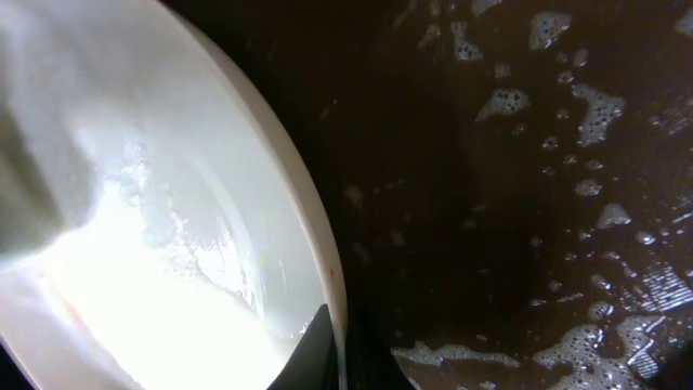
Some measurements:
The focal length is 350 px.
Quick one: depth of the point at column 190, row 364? The point at column 190, row 364 sits about 5.2 inches away.
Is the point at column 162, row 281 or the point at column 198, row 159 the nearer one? Looks like the point at column 198, row 159.
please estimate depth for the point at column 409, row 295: I'd estimate 3.4 inches.
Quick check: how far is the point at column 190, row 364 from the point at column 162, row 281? Around 1.3 inches, point to point.
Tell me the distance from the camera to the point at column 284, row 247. Depth: 3.8 inches.
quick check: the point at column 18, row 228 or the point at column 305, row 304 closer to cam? Closer: the point at column 305, row 304
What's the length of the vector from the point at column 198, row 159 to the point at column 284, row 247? 1.4 inches or so.
